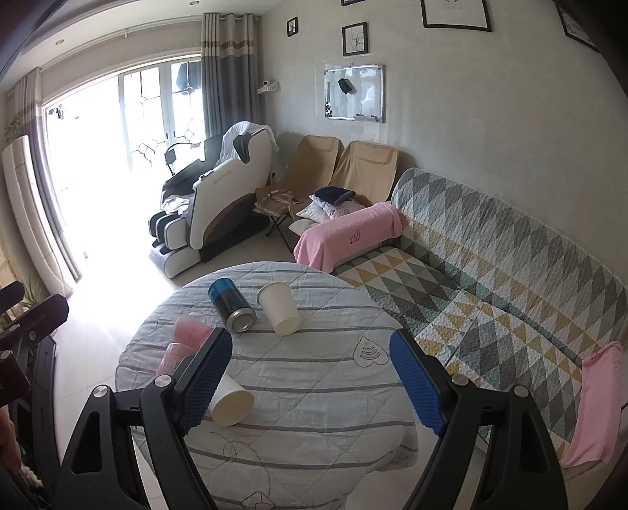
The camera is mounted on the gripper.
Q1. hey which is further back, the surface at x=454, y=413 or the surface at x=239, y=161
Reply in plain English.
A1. The surface at x=239, y=161.

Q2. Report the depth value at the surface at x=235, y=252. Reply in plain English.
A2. It's about 2.05 m away.

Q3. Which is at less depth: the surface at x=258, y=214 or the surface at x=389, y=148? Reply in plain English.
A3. The surface at x=389, y=148.

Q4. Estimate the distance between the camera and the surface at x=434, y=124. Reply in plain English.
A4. 1.10 m or so.

